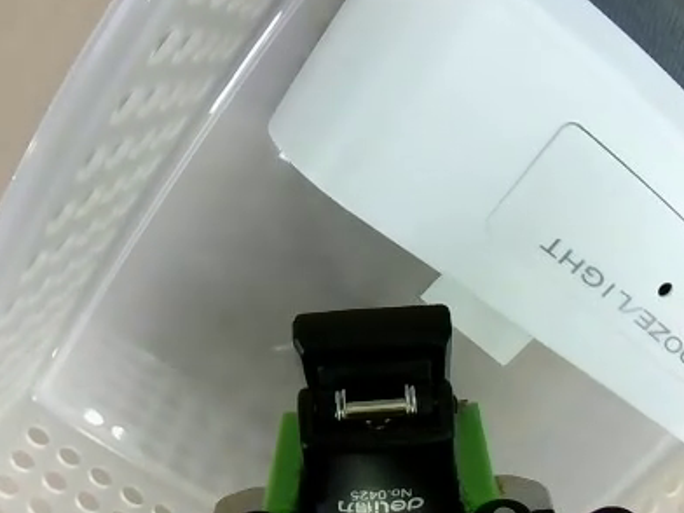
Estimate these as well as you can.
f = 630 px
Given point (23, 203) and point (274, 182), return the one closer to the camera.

point (23, 203)

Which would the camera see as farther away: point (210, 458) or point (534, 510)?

point (210, 458)

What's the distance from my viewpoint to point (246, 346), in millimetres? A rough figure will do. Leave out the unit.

184

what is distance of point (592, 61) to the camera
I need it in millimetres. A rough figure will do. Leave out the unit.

84

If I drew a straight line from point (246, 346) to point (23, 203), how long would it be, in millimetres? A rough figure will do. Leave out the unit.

100

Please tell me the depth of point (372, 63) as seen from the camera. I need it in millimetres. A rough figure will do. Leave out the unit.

89

